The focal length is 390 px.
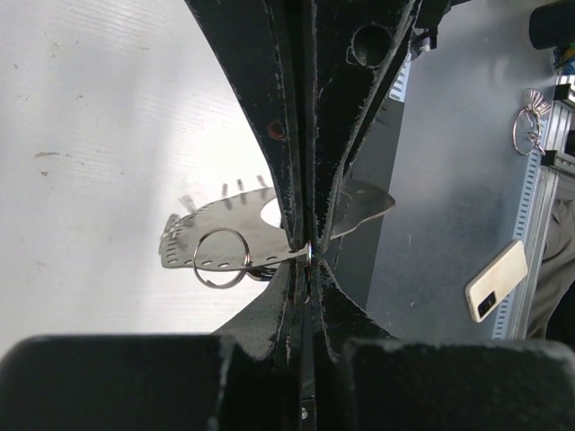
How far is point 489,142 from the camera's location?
2.036ft

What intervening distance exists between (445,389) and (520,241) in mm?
777

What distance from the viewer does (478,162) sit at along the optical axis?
2.014 feet

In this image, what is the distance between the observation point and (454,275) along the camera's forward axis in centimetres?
61.8

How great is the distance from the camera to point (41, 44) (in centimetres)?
33.0

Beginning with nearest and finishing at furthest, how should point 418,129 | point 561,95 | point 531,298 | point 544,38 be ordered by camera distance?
point 418,129, point 544,38, point 561,95, point 531,298

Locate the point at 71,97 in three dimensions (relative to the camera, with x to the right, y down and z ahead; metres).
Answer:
(-0.184, -0.101, 0.344)

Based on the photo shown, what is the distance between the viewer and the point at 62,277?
0.358 metres

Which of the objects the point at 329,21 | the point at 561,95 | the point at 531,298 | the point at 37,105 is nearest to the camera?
the point at 329,21

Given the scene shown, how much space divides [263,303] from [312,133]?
0.045m

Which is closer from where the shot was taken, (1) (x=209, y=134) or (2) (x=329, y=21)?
(2) (x=329, y=21)

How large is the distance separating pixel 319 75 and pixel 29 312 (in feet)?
1.207

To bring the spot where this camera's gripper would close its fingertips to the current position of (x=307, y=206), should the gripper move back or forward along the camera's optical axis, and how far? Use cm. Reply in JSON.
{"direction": "back", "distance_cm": 2.5}

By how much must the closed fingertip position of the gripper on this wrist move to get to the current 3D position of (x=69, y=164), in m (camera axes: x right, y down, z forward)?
(-0.197, -0.064, 0.201)

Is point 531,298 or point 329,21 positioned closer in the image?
point 329,21

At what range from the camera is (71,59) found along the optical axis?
1.119 ft

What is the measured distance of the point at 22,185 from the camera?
33.6 cm

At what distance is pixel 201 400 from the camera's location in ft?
0.102

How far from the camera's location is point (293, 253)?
0.142m

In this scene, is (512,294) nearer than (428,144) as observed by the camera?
No

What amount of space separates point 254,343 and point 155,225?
0.342m

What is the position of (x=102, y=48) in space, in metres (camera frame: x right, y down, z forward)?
(-0.161, -0.147, 0.351)

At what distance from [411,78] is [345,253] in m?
0.256

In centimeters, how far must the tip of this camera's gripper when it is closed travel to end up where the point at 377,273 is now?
41.0

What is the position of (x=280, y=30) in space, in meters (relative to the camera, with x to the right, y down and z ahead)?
(-0.001, -0.039, 0.082)

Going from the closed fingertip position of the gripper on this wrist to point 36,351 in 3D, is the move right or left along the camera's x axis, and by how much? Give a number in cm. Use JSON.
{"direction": "left", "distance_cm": 3.0}

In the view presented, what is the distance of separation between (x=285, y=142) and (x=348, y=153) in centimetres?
1.8
